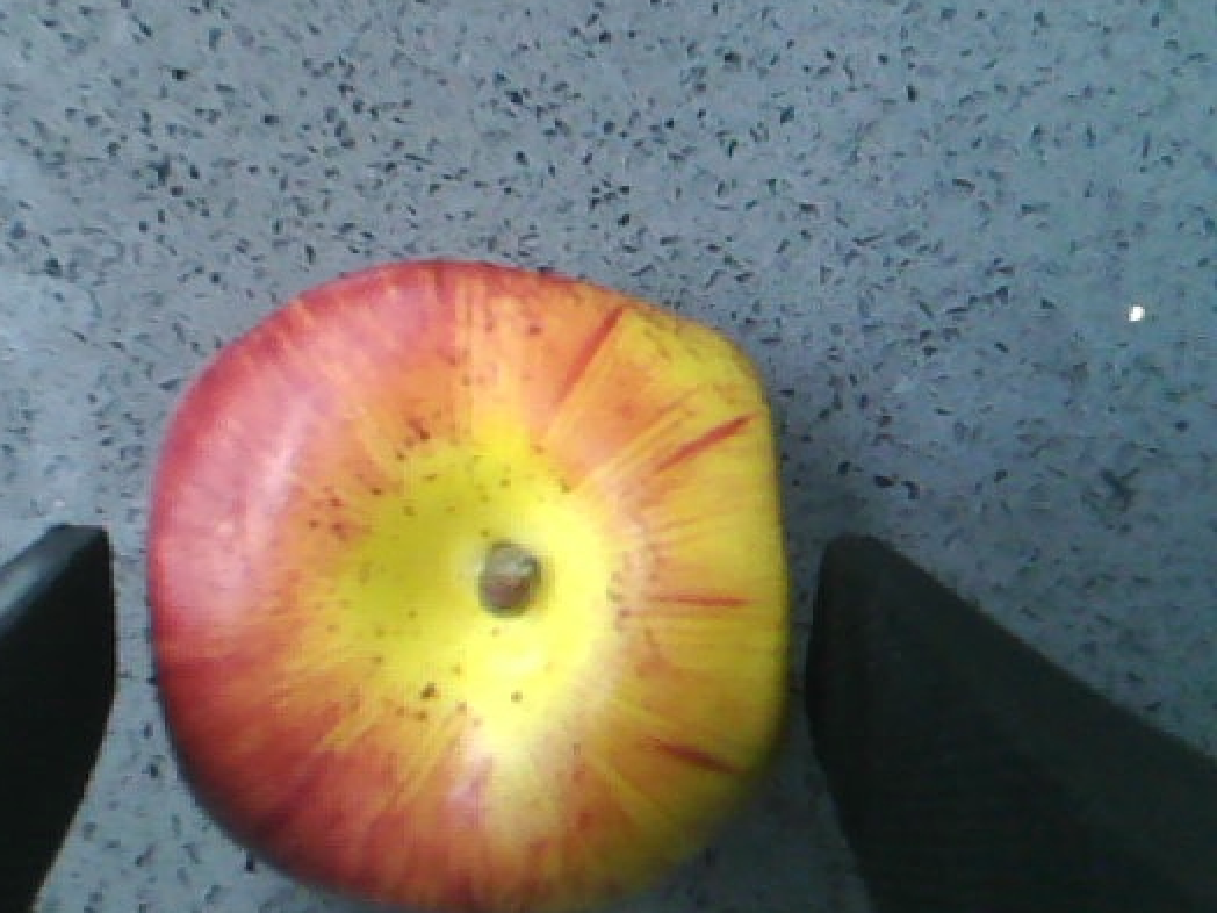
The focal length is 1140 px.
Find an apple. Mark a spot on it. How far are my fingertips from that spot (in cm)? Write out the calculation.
Where the fingertips would meet: pixel (471, 615), depth: about 12.0 cm
Apple: pixel (470, 574), depth: about 10.2 cm
Ahead = object depth - fingertip depth = 10.2 - 12.0 = -1.8 cm
Right of the fingertips: about 0.0 cm
Down from the fingertips: about -0.8 cm
Total distance = sqrt(ahead^2 + right^2 + down^2) = sqrt((-1.8)^2 + 0.0^2 + (-0.8)^2) = 2.0 cm
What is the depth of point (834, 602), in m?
0.12
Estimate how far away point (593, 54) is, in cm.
17.1
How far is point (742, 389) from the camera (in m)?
0.10
